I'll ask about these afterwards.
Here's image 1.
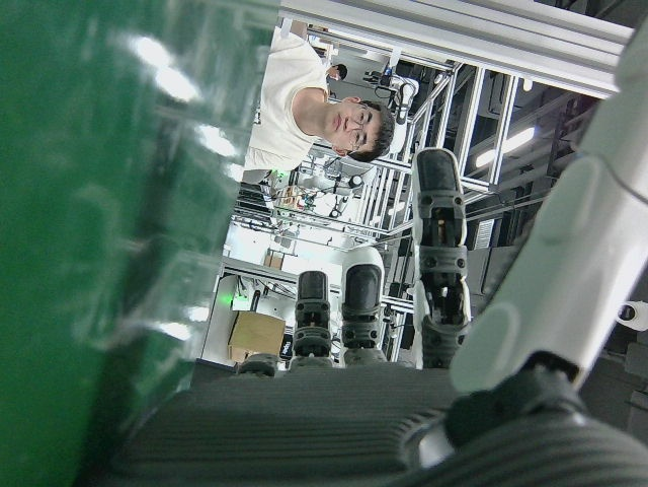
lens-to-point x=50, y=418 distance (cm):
8.2
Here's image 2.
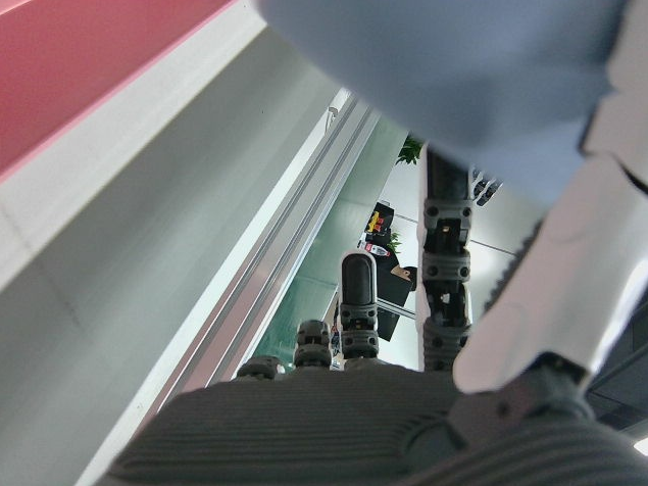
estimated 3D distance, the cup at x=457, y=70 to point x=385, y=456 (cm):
7.6
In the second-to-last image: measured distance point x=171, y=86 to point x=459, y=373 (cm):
8.6
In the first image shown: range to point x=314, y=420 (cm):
8.5
